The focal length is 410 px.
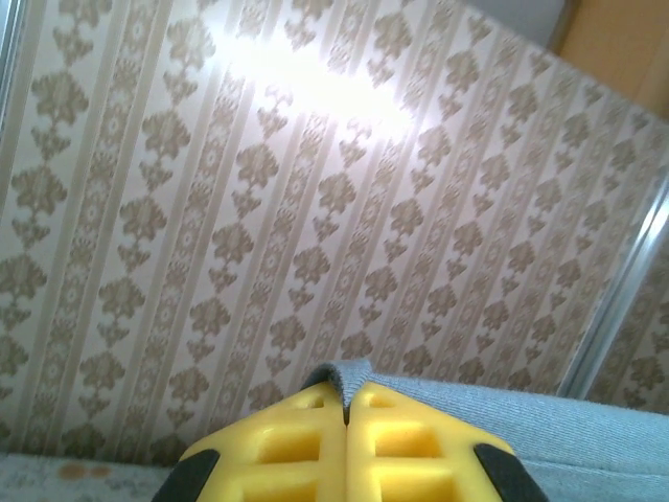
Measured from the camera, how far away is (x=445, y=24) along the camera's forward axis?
2.208 feet

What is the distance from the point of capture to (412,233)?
29.87 inches

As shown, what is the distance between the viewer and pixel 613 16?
6.166 feet

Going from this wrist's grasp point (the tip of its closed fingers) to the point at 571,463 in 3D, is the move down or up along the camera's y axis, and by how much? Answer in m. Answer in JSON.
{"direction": "down", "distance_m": 0.026}

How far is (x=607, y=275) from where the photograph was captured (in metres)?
0.921

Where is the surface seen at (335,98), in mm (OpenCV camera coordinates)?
(-5, -247, 657)

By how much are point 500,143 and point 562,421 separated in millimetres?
733

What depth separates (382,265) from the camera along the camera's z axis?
758 mm

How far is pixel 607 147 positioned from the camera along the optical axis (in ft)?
2.716

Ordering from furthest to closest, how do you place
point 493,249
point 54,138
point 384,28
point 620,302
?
point 620,302, point 493,249, point 384,28, point 54,138

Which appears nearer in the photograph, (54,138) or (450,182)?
(54,138)

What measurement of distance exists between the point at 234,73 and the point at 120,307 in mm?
410

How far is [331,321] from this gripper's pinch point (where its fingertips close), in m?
0.675

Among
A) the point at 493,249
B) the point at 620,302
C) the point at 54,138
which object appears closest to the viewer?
the point at 54,138

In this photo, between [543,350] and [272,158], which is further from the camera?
[543,350]

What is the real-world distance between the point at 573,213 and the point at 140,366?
34.95 inches

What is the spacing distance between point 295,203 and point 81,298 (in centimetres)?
36.9

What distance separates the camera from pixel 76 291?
2.062ft

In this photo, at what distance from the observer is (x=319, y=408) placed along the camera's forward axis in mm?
78

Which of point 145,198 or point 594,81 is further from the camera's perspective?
point 594,81

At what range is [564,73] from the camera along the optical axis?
75.6cm

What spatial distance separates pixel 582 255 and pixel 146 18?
928 millimetres

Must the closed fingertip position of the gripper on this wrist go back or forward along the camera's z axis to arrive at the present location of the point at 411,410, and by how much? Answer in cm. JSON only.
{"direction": "back", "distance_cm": 1.8}

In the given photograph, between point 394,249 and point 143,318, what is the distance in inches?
17.69

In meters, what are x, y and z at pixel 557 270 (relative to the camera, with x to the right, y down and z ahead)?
(0.476, 0.040, 0.877)

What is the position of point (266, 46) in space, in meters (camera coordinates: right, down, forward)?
(-0.109, -0.309, 0.610)

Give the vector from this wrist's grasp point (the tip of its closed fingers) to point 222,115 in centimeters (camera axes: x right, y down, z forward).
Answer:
(-17.9, -24.2, 52.5)
